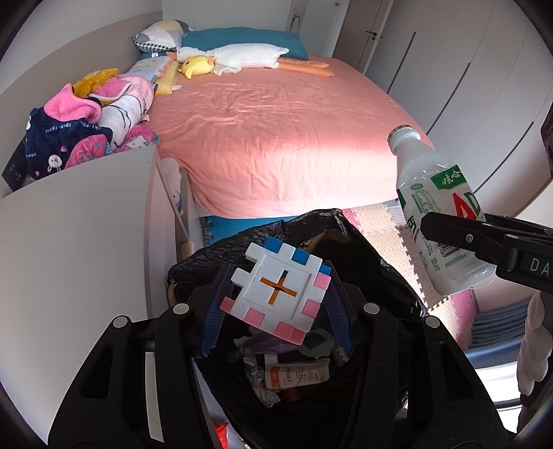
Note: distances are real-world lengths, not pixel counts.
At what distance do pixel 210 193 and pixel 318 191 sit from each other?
1.364 feet

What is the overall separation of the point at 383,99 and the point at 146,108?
1.487 meters

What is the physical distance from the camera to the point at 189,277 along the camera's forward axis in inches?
11.07

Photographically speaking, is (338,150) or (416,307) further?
(338,150)

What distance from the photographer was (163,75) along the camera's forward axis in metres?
0.888

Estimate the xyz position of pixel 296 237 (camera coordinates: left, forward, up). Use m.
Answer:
(-0.032, 0.368, -0.030)

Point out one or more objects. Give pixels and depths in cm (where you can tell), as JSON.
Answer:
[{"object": "wrappers", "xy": [294, 374]}, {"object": "black trash bag", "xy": [363, 262], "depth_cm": 36.6}, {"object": "white cube block", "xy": [278, 292], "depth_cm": 10.1}]

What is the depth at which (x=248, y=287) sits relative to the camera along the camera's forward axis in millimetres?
102

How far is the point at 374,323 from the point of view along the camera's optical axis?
0.070 meters

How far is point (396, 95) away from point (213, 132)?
1986mm

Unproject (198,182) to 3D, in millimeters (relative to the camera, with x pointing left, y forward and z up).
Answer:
(279, 712, 135)

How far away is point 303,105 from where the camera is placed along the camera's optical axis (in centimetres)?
95.7

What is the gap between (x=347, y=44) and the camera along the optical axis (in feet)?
6.518

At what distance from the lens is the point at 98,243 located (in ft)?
0.614

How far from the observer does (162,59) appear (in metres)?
0.945

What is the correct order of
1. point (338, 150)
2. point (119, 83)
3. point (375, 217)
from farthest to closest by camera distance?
point (375, 217) > point (338, 150) > point (119, 83)

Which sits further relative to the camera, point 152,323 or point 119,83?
point 119,83

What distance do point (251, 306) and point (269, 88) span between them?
1.207 m
